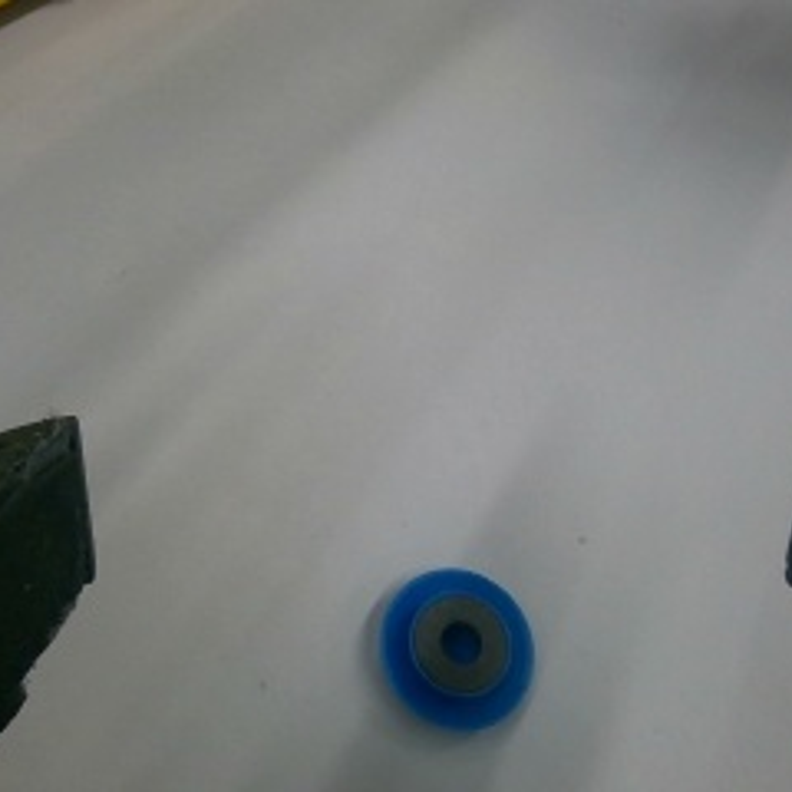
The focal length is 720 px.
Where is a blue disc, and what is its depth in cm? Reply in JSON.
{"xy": [457, 635], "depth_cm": 13.7}
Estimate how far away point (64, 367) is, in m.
0.16
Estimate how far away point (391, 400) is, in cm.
17.1
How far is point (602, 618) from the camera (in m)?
0.15
